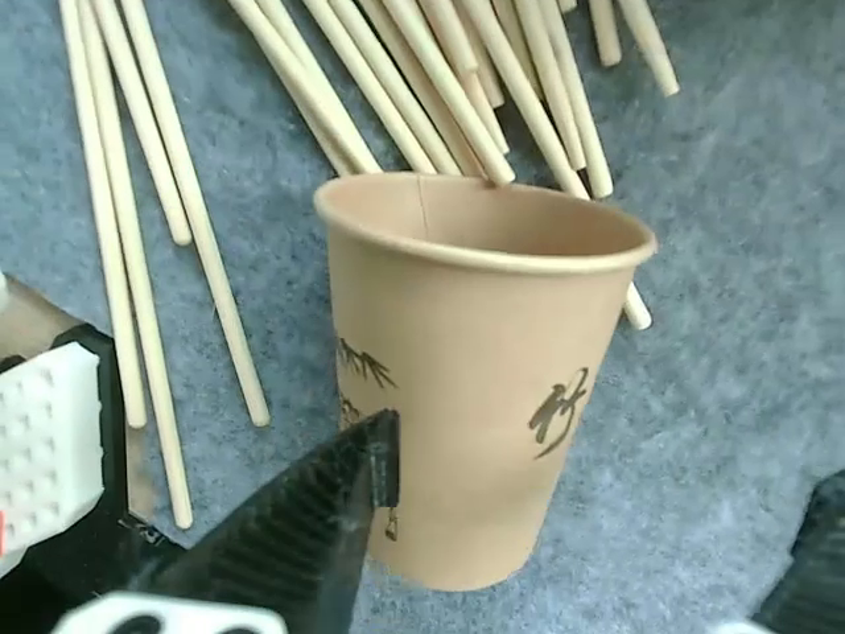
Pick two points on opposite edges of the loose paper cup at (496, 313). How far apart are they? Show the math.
True size ≈ 10.1 cm
Opposite edges: (479, 180), (528, 558)
Size in pixels = √((528 - 479)² + (558 - 180)²) = 381 px
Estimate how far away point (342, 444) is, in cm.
10.7
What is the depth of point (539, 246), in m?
0.162
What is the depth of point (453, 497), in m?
0.133
